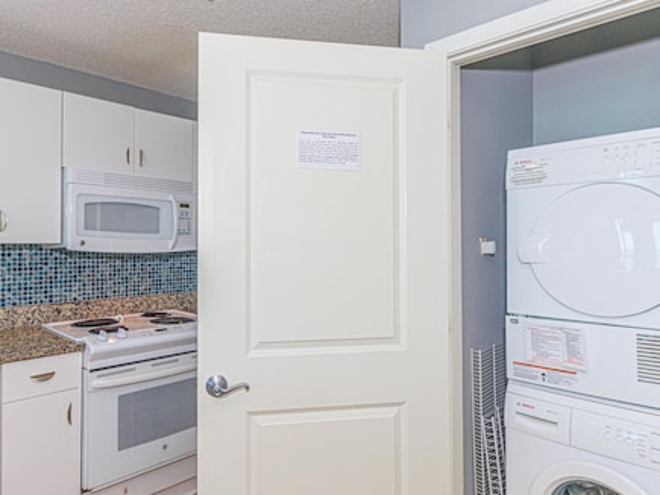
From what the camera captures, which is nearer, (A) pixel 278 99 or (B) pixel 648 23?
(A) pixel 278 99

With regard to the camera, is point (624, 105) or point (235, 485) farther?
point (624, 105)

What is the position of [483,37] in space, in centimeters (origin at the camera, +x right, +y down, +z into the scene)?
(48, -67, 163)

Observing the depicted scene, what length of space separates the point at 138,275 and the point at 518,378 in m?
2.22

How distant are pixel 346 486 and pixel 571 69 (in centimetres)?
207

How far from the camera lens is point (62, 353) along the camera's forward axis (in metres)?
1.99

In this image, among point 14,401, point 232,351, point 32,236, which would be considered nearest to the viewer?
point 232,351

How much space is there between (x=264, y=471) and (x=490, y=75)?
1809 millimetres

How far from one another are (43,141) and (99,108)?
0.36 m

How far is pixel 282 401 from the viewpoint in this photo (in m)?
1.50

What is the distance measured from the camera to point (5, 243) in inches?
89.1

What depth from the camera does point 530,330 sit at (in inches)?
70.1

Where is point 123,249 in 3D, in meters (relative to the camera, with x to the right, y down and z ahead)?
(-1.11, 0.01, 2.54)

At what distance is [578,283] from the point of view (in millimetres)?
1674

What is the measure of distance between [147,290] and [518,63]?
94.9 inches

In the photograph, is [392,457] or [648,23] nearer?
[392,457]

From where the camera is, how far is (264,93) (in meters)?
1.49

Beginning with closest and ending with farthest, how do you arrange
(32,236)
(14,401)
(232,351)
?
(232,351) → (14,401) → (32,236)

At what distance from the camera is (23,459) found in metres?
1.87

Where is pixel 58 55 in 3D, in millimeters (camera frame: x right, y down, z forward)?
(-1414, -999, 2421)

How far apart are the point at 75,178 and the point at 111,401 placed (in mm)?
1092

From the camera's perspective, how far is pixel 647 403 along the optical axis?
1539 mm

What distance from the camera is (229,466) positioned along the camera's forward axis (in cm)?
146
